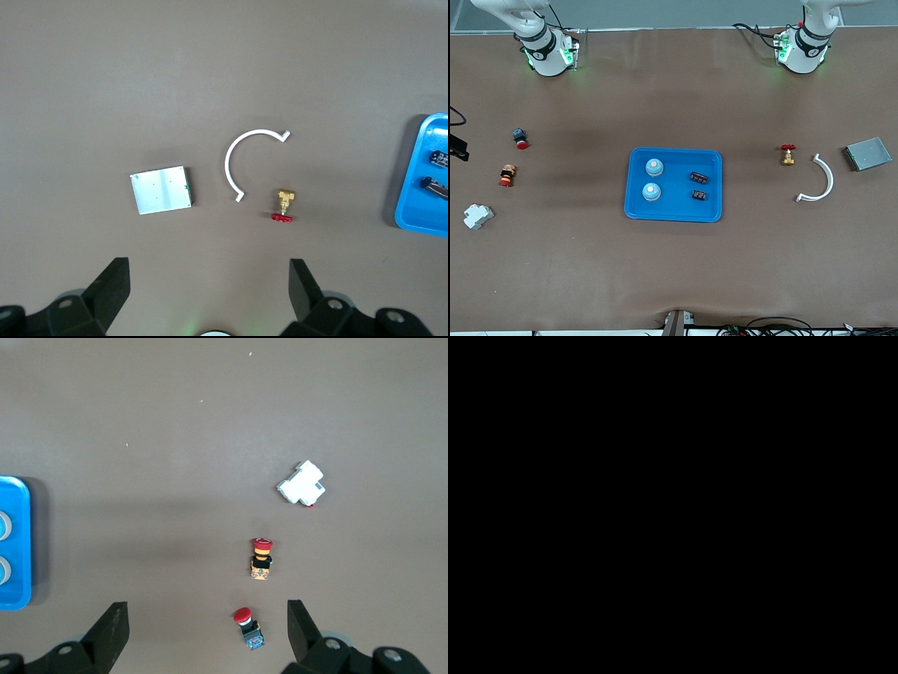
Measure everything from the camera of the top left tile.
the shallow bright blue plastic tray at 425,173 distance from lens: 61.0 centimeters
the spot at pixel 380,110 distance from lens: 59.9 centimeters
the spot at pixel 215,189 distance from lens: 66.0 centimeters
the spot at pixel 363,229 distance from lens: 64.6 centimeters
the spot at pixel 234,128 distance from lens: 63.1 centimeters
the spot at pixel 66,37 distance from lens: 62.7 centimeters
